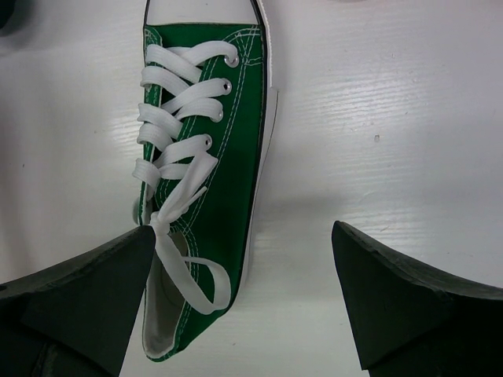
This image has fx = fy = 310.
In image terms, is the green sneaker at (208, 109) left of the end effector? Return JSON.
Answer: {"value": true}
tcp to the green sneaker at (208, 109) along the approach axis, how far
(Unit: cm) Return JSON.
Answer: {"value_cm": 6.3}
